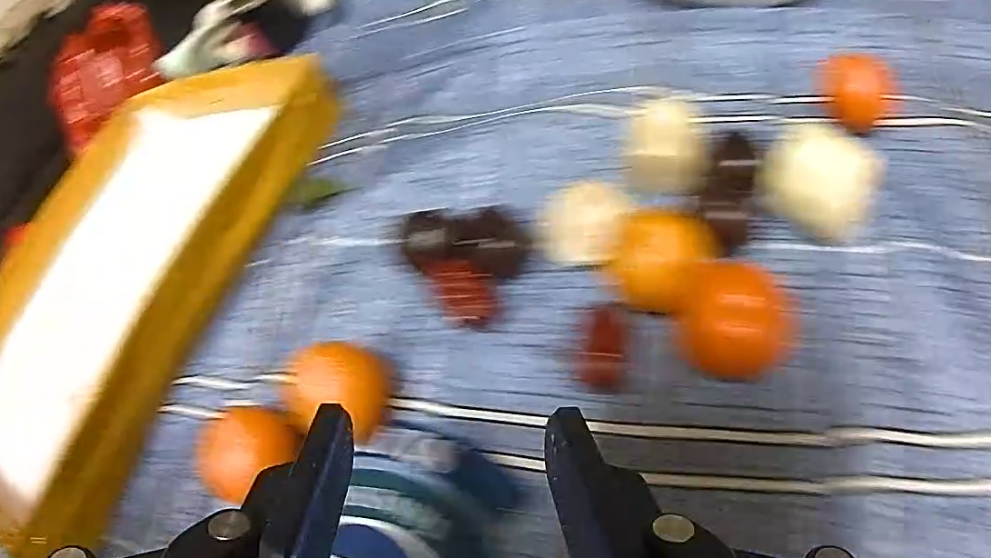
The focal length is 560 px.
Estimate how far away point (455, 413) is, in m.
0.180
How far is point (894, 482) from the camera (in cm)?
10.8
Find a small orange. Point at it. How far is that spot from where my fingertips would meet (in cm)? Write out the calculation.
Where the fingertips would meet: at (449, 427), depth ≈ 12.9 cm
Small orange: at (334, 371), depth ≈ 17.0 cm
Ahead = object depth − fingertip depth = 17.0 − 12.9 = 4.1 cm
Right of the fingertips ≈ -3.6 cm
Down from the fingertips ≈ -0.6 cm
Distance = √(ahead² + right² + down²) = √(4.1² + (-3.6)² + (-0.6)²) = 5.5 cm
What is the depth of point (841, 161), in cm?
14.3
